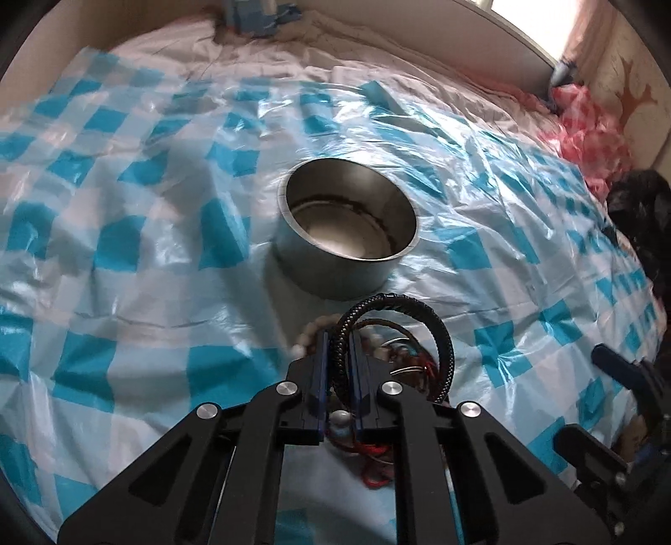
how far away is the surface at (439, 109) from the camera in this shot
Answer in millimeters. Looks like 475 millimeters.
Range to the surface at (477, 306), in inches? Roughly 7.8 inches from the viewpoint.
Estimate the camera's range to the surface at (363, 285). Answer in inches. The camera is 6.8 inches from the surface at (363, 285).
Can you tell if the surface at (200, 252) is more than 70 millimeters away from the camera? Yes.
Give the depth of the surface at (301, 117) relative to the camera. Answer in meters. 0.328 meters or so.
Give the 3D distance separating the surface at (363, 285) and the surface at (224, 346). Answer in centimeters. Close to 9.8 centimeters.
